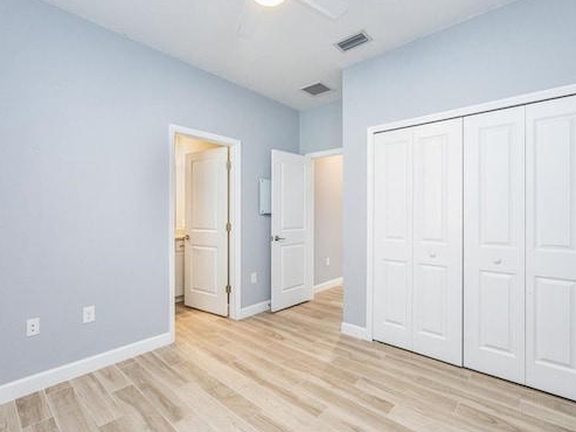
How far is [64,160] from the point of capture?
218 centimetres

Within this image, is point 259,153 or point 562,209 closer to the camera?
point 562,209

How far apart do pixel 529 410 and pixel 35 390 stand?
328cm

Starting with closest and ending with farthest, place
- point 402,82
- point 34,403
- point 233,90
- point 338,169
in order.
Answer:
point 34,403, point 402,82, point 233,90, point 338,169

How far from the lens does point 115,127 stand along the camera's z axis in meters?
2.46

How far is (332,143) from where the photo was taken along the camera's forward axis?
4081mm

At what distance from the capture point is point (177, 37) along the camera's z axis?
259cm

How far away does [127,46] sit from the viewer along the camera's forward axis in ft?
8.38

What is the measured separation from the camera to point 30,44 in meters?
2.03

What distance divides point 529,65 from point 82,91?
10.9 feet

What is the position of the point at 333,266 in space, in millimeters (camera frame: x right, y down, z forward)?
(757, 862, 5118)

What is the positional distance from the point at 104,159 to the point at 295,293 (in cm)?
277

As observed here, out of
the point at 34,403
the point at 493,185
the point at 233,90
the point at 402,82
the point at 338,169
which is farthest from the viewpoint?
the point at 338,169

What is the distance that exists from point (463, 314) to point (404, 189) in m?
1.13

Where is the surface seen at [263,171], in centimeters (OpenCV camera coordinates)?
(-33, -58, 385)

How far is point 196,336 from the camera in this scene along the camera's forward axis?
298 cm

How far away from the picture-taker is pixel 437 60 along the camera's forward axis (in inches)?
102

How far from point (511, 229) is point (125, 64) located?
11.1 ft

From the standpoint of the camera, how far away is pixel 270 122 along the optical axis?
3.96m

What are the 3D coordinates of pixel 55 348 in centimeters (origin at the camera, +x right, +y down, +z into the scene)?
(-172, 98, 212)

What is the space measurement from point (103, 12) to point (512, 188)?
335 centimetres

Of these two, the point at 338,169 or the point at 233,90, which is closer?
the point at 233,90

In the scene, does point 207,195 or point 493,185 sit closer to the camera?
point 493,185
